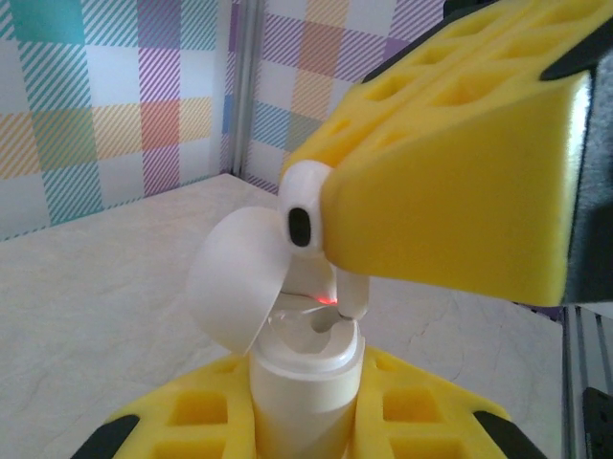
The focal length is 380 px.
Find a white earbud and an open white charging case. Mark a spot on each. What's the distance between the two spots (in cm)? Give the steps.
White earbud: pixel (305, 206), depth ~ 5.5 cm
Open white charging case: pixel (306, 378), depth ~ 5.8 cm
Offset in the image plane ~ 2.7 cm
Depth offset = 5.8 - 5.5 = 0.3 cm
Total distance = sqrt(offset in the image plane**2 + depth offset**2) = sqrt(2.7**2 + 0.3**2) = 2.7 cm
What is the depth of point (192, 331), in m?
0.440
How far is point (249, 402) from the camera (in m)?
0.063
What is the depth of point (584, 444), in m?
0.400
